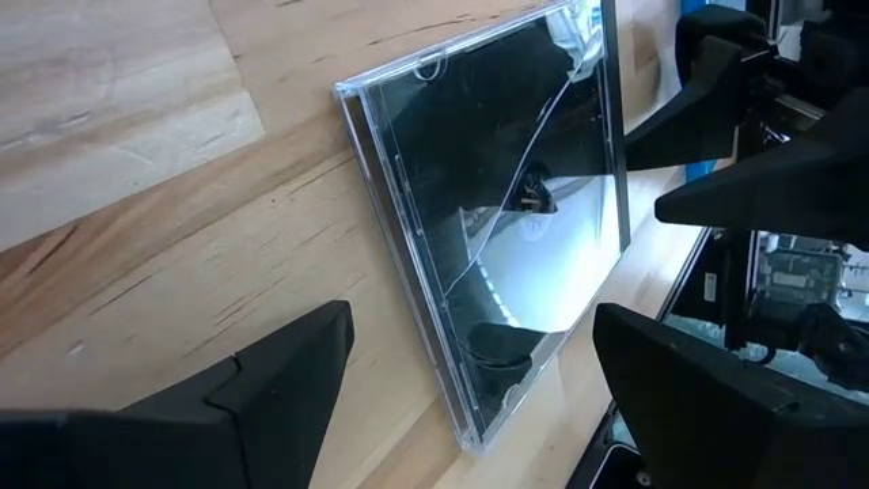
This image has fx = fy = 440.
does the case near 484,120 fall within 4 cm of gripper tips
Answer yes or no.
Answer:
No
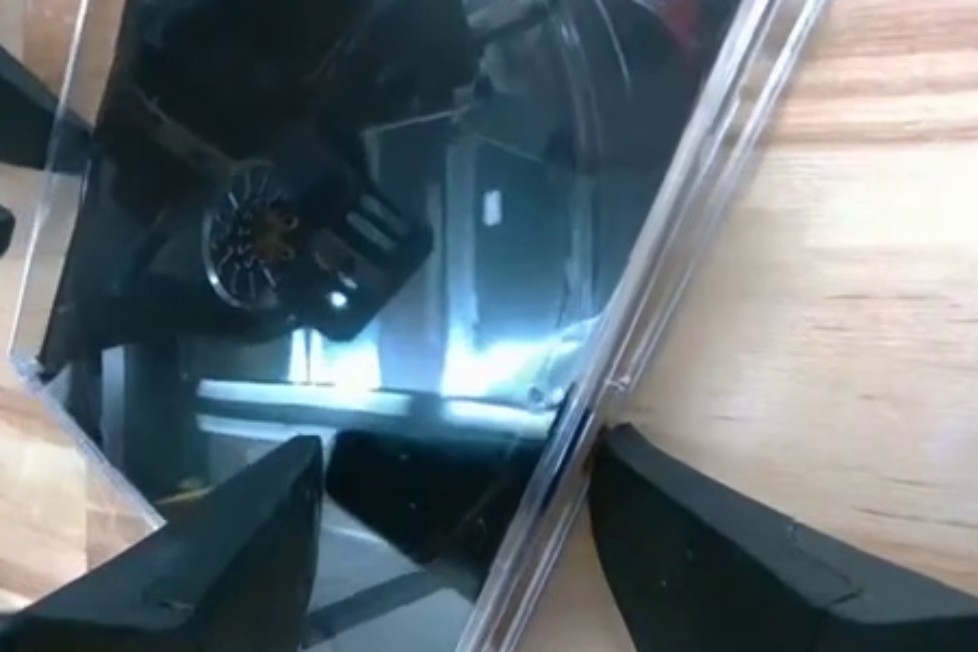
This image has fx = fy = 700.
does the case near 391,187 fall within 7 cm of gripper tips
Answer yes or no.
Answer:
Yes
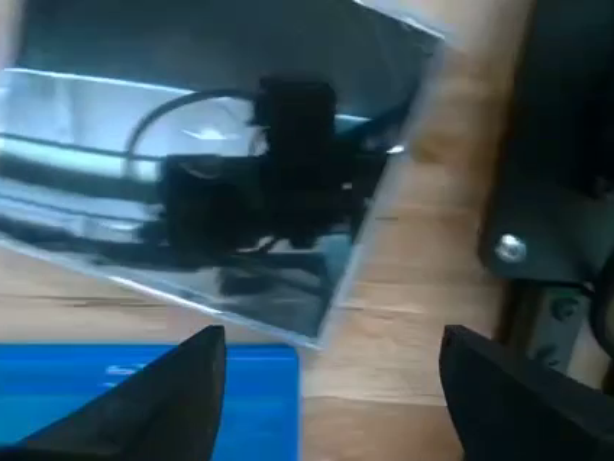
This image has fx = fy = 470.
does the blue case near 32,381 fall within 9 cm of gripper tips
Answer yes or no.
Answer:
No
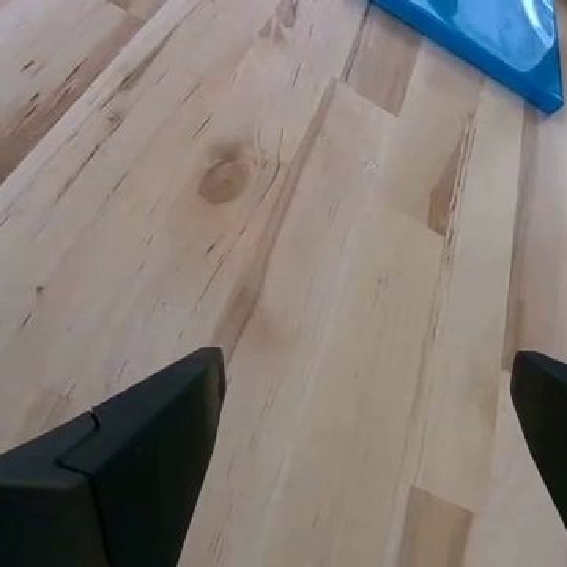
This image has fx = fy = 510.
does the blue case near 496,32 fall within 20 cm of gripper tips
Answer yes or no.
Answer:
No
